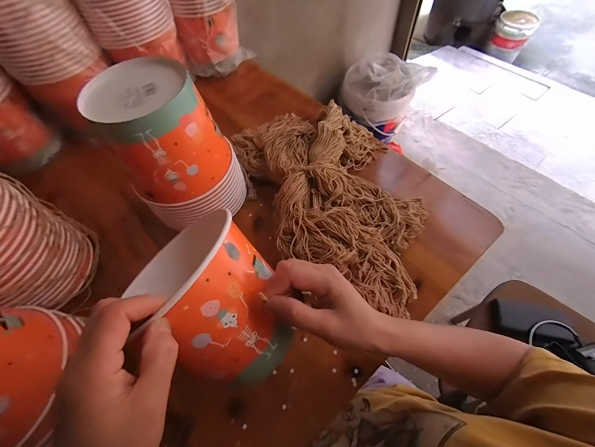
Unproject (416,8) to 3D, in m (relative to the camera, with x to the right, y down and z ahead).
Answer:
(0.523, -0.949, 1.199)

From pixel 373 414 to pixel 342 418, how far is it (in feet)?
0.185

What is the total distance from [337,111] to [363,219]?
0.235 m

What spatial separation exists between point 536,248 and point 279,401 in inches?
49.10

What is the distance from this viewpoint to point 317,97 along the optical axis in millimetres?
1336

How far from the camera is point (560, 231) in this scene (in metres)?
1.150

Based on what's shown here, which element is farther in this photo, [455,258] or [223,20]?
[223,20]

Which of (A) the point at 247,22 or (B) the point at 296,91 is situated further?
(A) the point at 247,22

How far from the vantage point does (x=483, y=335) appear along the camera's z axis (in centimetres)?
31.8

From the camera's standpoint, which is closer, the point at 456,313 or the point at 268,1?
the point at 268,1

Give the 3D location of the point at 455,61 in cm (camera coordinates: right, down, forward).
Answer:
(120.4, -123.0, 206.9)

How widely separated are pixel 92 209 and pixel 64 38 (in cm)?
29.3

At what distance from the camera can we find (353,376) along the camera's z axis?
0.343 m

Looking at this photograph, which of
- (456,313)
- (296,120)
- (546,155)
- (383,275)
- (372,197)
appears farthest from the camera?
(546,155)

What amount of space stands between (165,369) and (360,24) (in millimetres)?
1391

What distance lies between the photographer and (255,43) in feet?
2.995

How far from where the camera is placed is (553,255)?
1082 millimetres

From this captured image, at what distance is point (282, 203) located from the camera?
1.407ft

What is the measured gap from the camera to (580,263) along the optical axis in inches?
42.17

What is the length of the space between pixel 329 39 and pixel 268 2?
38.5 cm

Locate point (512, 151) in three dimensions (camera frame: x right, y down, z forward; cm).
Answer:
(123.0, -41.2, 155.4)

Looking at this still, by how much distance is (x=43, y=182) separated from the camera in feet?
1.896

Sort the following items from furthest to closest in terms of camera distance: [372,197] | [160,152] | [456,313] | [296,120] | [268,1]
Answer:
[456,313] → [268,1] → [296,120] → [372,197] → [160,152]
